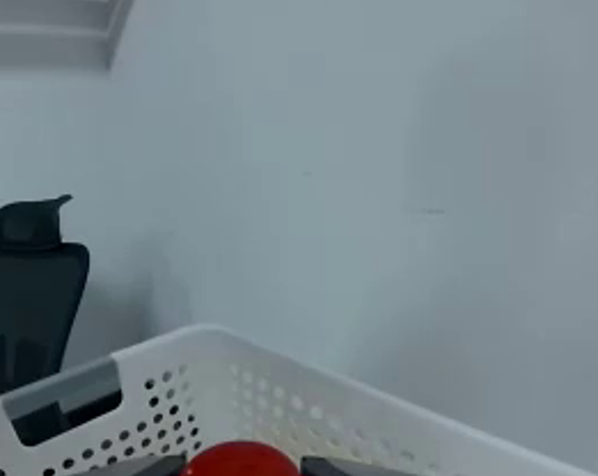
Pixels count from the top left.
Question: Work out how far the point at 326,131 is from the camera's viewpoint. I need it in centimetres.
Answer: 72.1

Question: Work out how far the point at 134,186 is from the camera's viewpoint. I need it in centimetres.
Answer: 122.0

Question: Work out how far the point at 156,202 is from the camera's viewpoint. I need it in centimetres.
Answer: 114.2

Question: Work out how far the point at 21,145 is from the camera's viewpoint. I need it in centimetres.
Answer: 102.5

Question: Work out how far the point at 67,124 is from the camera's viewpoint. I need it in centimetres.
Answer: 114.6

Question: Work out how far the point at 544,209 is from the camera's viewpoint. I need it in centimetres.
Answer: 50.6

